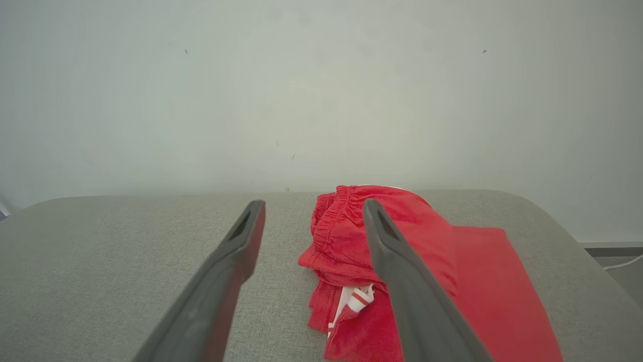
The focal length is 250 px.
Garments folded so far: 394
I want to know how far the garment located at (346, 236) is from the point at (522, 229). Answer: approximately 0.272 metres
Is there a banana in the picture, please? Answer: No, there isn't.
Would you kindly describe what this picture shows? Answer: A crumpled red garment with a gathered band lies on a grey surface in front of a pale wall, with two dark gripper fingers in the foreground.
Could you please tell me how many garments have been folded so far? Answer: So far, 394 garments have been folded.
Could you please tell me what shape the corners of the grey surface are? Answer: Rounded
